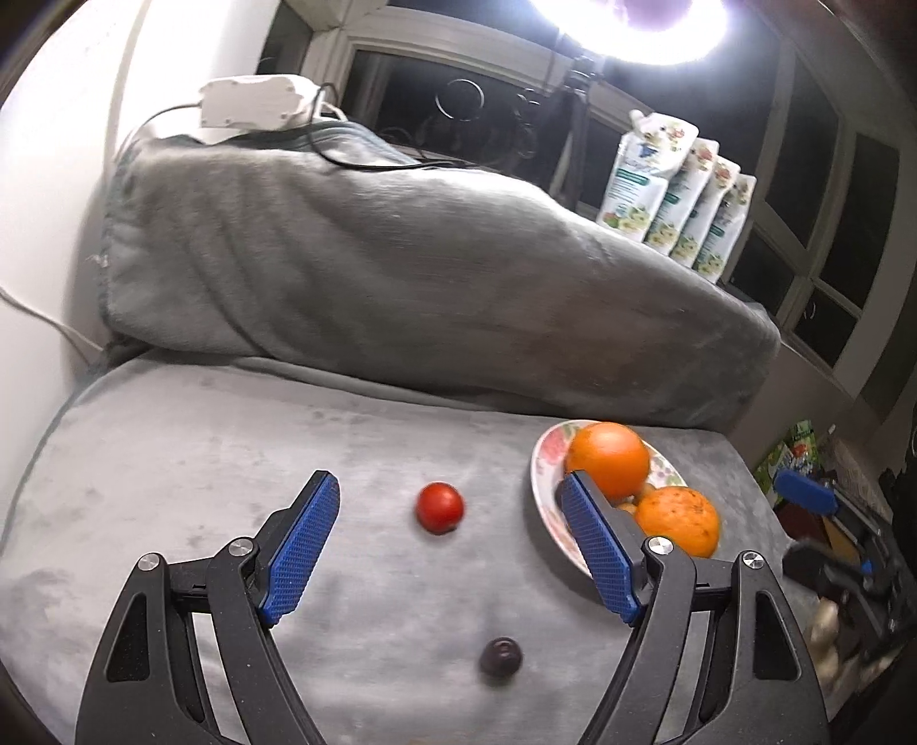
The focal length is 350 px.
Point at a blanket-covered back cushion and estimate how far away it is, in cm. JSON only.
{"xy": [402, 275], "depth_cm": 25.6}
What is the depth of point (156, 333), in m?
0.232
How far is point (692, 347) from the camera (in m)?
0.345
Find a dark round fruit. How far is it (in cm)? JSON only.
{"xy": [500, 659], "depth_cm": 14.6}
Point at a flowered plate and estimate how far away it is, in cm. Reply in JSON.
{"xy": [543, 459], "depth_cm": 27.1}
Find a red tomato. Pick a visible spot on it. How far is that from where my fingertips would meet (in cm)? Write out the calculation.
Where the fingertips would meet: at (451, 472), depth ≈ 13.1 cm
Red tomato: at (440, 508), depth ≈ 21.7 cm
Forward = object depth − fingertip depth = 21.7 − 13.1 = 8.6 cm
Right of the fingertips ≈ -0.7 cm
Down from the fingertips ≈ 4.7 cm
Total distance = √(forward² + right² + down²) = √(8.6² + (-0.7)² + 4.7²) = 9.8 cm
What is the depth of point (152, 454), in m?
0.188
